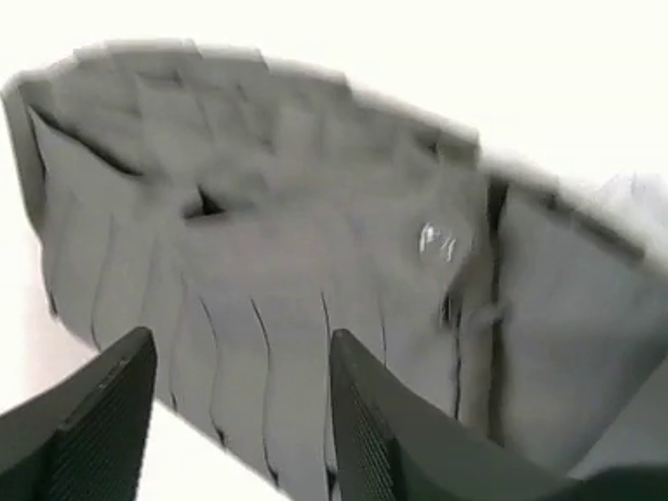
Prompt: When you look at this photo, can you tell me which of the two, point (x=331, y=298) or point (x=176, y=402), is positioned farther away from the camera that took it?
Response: Point (x=176, y=402).

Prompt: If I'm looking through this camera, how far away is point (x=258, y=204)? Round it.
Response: Approx. 14in.

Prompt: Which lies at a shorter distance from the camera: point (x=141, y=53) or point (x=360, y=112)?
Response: Point (x=360, y=112).

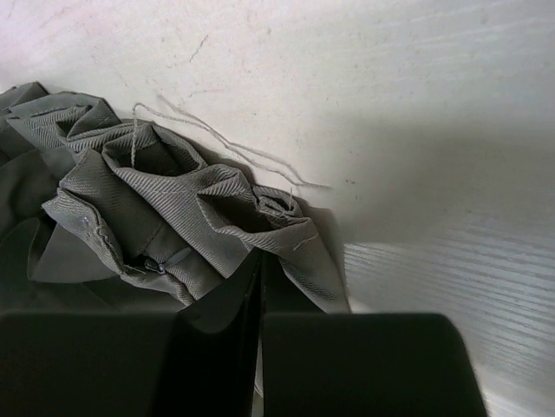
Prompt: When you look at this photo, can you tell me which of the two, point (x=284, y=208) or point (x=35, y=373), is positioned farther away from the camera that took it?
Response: Point (x=284, y=208).

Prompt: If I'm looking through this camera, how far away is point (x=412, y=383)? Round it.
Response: Approx. 1in.

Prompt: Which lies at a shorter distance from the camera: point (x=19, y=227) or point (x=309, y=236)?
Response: Point (x=309, y=236).

